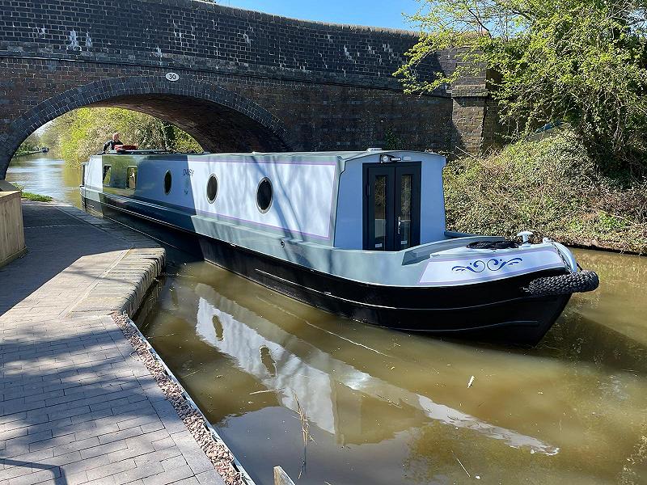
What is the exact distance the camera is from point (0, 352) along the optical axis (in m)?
3.99

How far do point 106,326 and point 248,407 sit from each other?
151 cm

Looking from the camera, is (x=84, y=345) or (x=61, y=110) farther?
(x=61, y=110)

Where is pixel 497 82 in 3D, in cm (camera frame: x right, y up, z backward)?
(451, 416, -1380)

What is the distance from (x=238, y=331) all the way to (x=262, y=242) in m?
1.38

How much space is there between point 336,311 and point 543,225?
5.32 meters

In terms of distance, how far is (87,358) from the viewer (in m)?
3.88

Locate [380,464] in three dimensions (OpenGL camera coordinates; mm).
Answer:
(350, -1361, -3266)

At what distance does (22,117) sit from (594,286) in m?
10.6

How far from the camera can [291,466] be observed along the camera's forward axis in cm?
321

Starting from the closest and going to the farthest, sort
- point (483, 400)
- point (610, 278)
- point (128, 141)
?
point (483, 400)
point (610, 278)
point (128, 141)

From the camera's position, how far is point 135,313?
18.7ft

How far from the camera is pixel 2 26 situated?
9.99 m

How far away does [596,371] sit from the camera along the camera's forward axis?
15.1ft

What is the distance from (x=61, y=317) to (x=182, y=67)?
8481 millimetres

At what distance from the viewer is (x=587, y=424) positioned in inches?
148

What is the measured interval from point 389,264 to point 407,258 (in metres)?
0.18

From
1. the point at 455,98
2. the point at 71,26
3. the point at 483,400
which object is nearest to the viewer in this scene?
the point at 483,400

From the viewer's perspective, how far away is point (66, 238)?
833 centimetres

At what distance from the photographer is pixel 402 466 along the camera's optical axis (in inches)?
128

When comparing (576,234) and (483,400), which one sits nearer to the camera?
(483,400)

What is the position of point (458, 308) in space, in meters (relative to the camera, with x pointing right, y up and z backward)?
(1.26, -0.62, -4.98)

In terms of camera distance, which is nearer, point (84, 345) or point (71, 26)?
point (84, 345)
